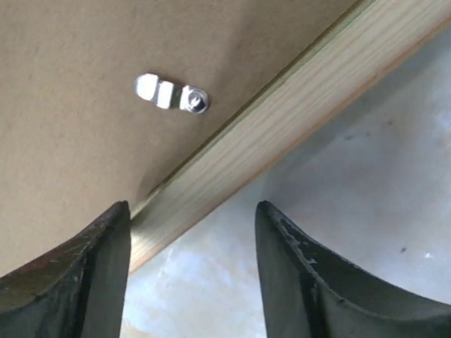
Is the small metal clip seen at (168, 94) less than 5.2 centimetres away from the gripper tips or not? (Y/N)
Y
